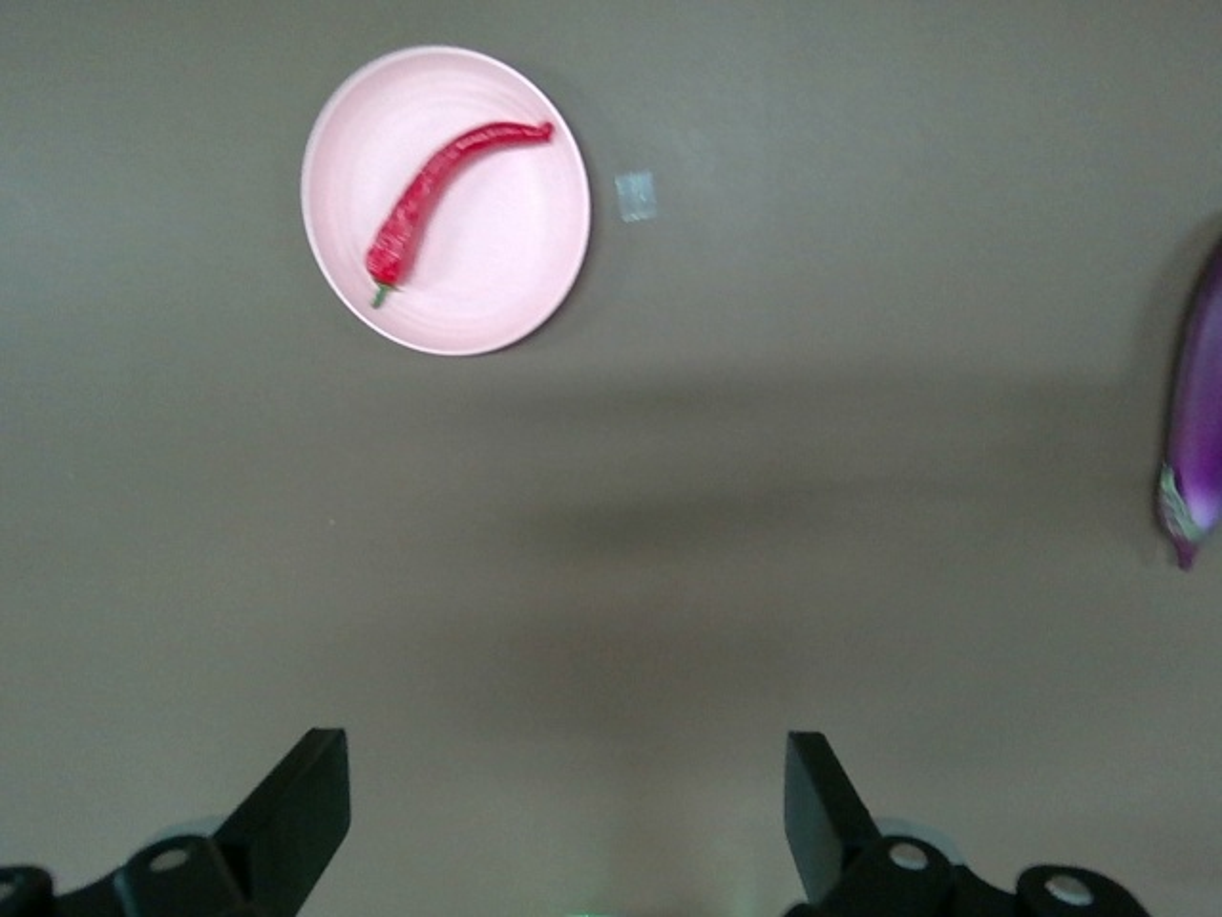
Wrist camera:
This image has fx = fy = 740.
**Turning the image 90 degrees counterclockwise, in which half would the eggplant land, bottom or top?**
top

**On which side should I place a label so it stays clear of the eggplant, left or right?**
left

